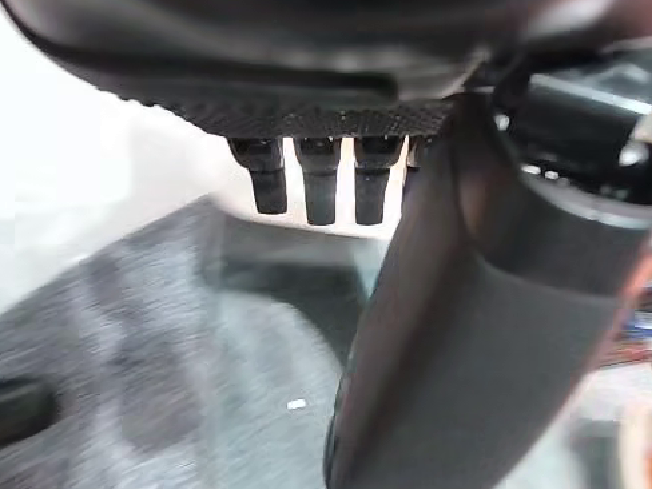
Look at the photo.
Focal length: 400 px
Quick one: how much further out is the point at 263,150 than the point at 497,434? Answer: 5.2 centimetres
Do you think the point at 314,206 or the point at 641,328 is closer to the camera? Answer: the point at 314,206
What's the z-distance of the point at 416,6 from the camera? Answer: 4.6 centimetres
